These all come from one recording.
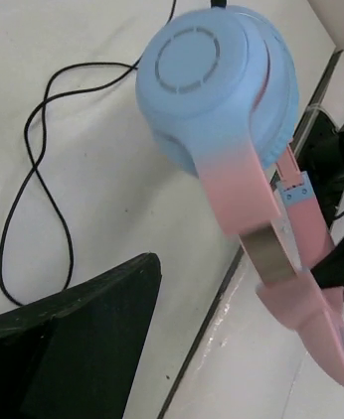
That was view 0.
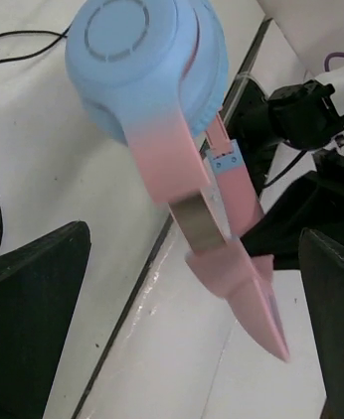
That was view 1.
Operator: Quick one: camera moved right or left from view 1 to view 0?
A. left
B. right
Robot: A. left
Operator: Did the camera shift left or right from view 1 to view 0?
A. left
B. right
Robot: A. left
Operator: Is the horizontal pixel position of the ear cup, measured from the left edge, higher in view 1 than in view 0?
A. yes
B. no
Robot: B. no
